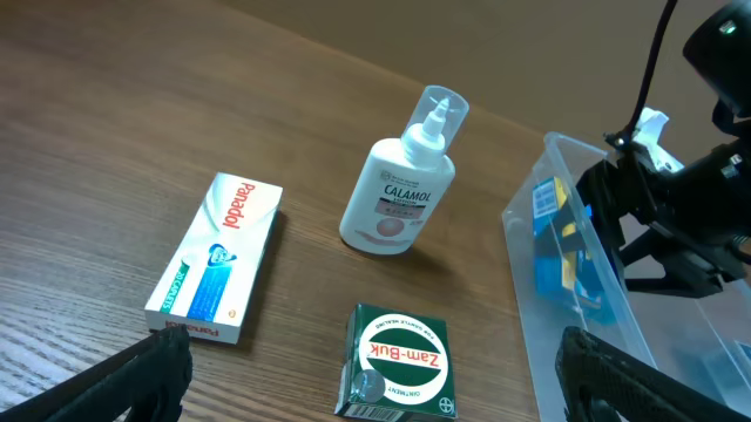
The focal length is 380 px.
Roughly where is the small white bottle relative to the camera, in centimeters? Use x forward, y left, z up for the axes and give x, y, z. (25.1, -2.1, 2.5)
